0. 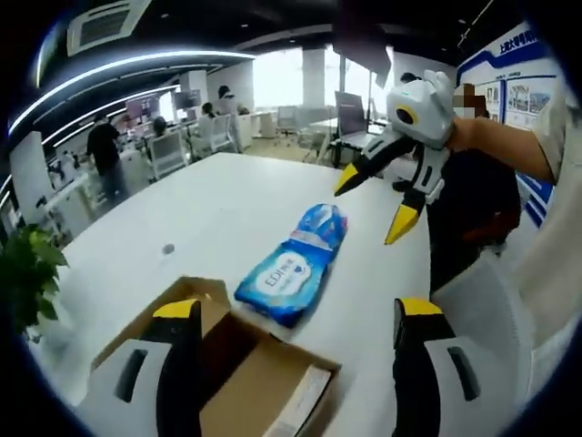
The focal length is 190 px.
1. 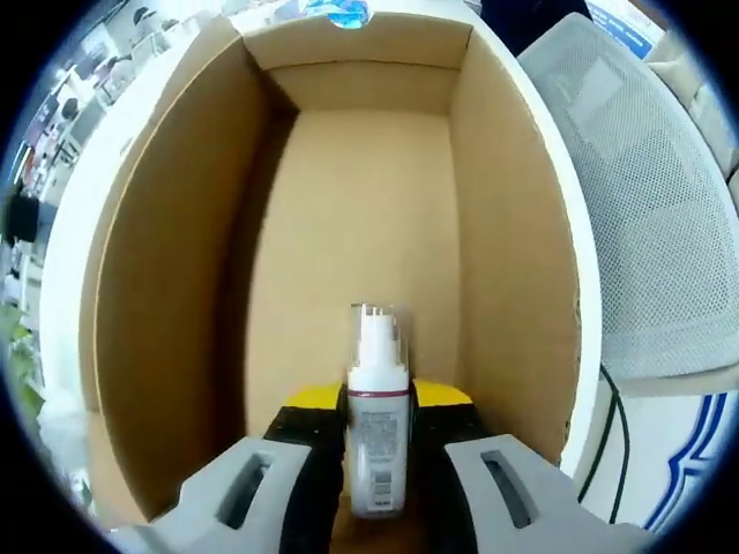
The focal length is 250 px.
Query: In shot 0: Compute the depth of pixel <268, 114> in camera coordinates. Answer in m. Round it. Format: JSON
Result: {"estimate_m": 4.17}
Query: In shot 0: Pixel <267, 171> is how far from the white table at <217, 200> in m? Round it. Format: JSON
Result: {"estimate_m": 0.29}
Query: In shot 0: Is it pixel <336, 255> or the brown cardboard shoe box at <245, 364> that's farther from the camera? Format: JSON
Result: {"estimate": "pixel <336, 255>"}
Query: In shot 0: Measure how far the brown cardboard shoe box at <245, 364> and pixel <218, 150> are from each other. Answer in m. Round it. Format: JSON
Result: {"estimate_m": 3.16}
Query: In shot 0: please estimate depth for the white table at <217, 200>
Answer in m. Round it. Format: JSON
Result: {"estimate_m": 0.61}
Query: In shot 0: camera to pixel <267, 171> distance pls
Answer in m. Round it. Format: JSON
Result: {"estimate_m": 0.82}
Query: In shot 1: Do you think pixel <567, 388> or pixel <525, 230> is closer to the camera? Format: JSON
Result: {"estimate": "pixel <567, 388>"}
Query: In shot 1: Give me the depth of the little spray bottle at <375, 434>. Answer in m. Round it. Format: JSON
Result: {"estimate_m": 0.09}
